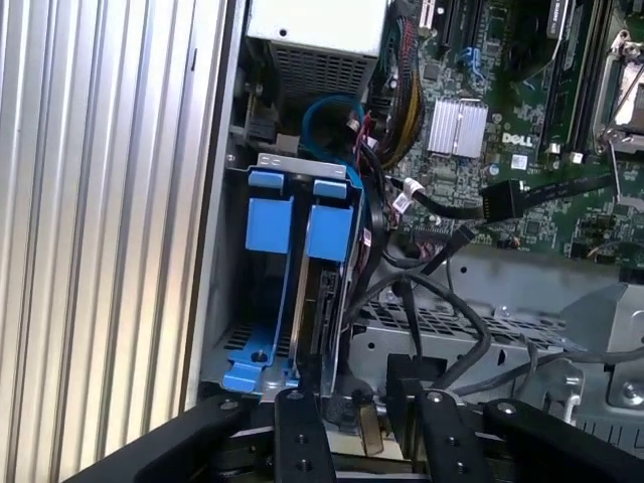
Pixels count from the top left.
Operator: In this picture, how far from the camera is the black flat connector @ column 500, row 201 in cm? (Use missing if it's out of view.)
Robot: 14.4 centimeters
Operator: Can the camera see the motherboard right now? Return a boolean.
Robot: true
